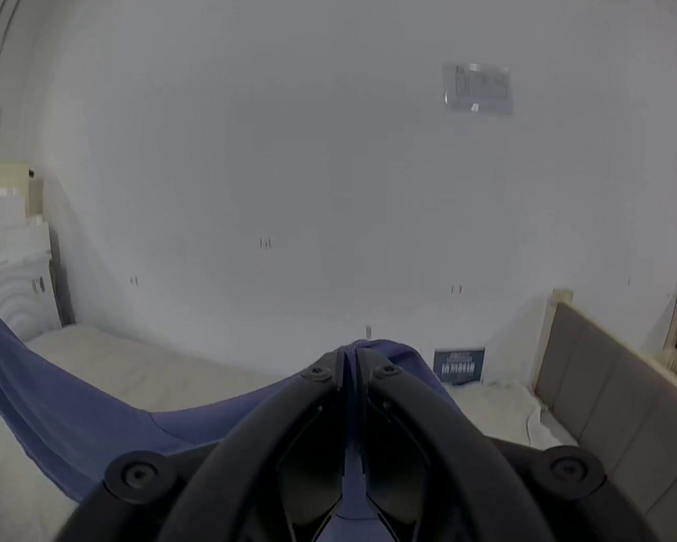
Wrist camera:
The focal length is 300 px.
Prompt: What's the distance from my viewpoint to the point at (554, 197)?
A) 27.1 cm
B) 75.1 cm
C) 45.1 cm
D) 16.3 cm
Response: B)

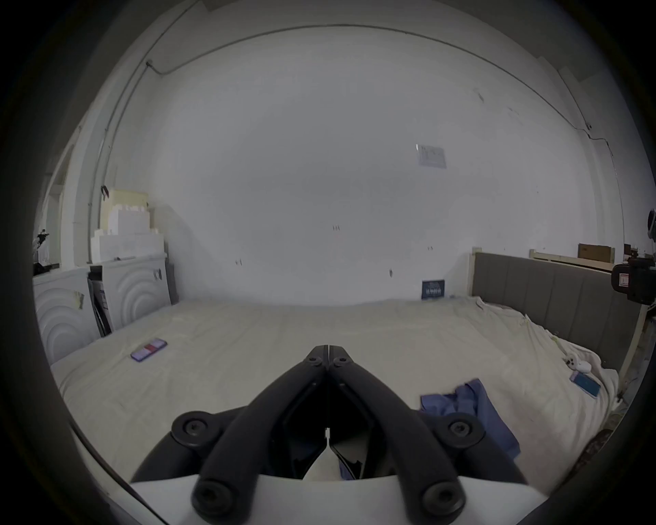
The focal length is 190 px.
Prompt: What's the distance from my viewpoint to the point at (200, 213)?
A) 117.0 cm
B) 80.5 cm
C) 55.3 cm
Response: A)

